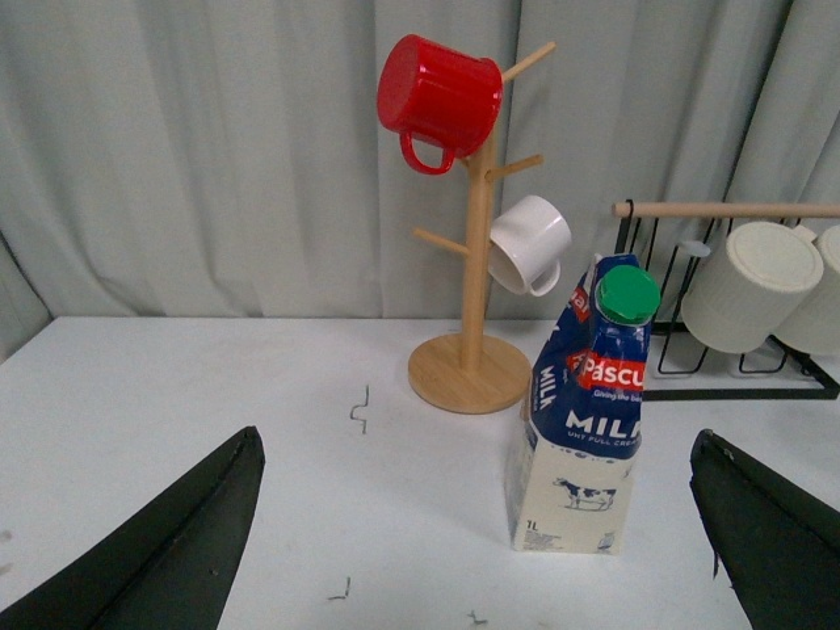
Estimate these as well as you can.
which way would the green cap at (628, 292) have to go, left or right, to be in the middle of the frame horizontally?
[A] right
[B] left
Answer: [B]
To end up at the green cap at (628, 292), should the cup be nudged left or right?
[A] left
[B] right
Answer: [B]
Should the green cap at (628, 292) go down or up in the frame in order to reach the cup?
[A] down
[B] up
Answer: [B]
